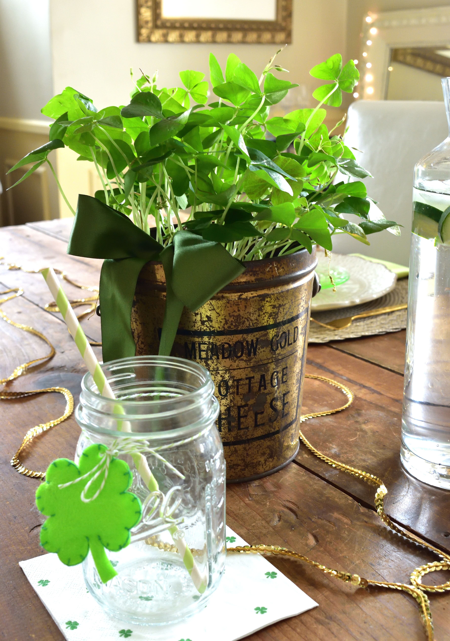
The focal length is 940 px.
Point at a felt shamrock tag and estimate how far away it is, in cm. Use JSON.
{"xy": [88, 509], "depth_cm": 45.2}
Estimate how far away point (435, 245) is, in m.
0.601
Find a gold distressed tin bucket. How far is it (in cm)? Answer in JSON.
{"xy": [244, 354], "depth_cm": 58.9}
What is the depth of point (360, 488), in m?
0.618
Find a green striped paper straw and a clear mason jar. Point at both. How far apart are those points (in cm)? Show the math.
Green striped paper straw: pixel (108, 393), depth ≈ 48.3 cm
Clear mason jar: pixel (177, 502), depth ≈ 48.5 cm
Offset across the image ≈ 6.6 cm
Depth offset = 48.5 − 48.3 = 0.2 cm
Distance = √(offset across the image² + depth offset²) = √(6.6² + 0.2²) = 6.6 cm
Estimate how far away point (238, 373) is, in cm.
59.2
